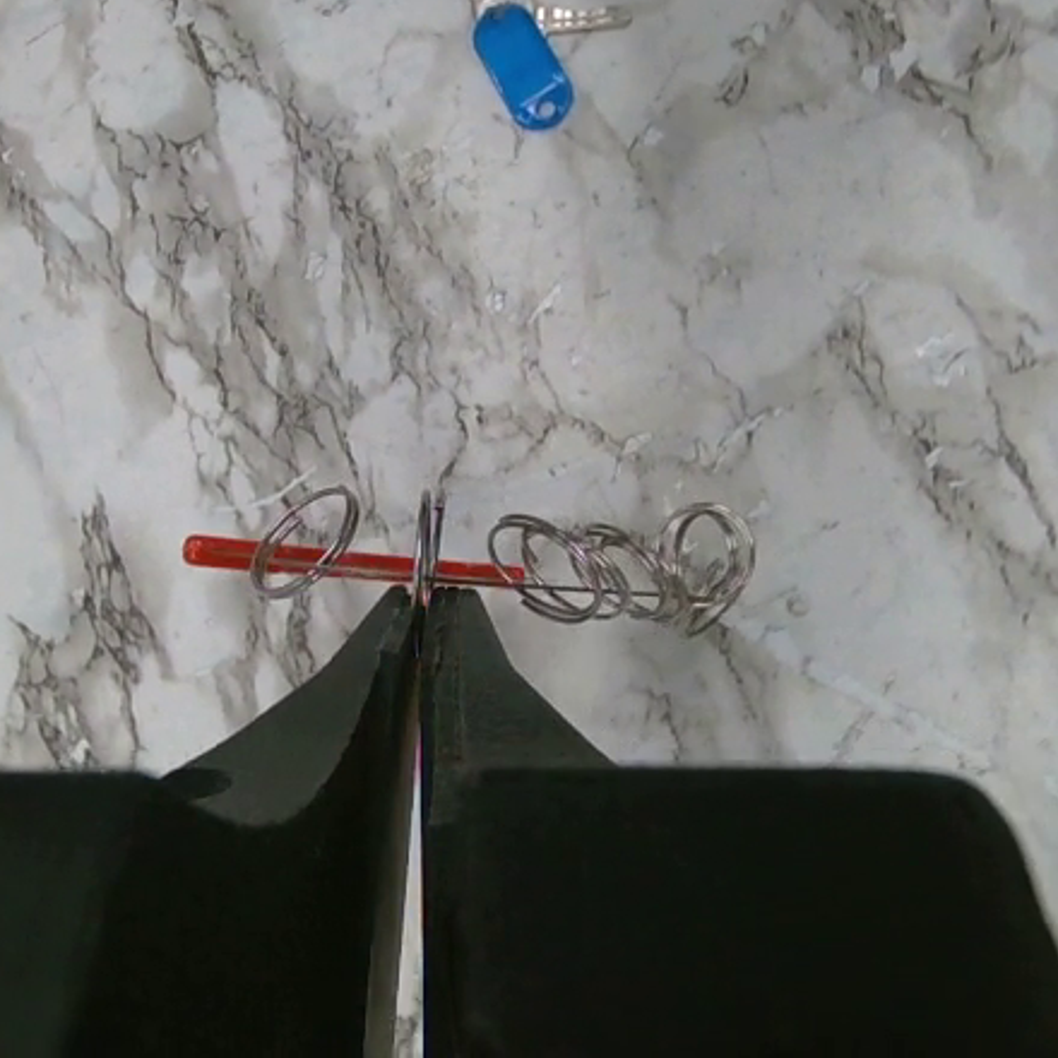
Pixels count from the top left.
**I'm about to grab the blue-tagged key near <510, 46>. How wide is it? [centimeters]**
Roughly 2.2 cm.

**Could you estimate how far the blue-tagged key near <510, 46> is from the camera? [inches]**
Roughly 12.5 in.

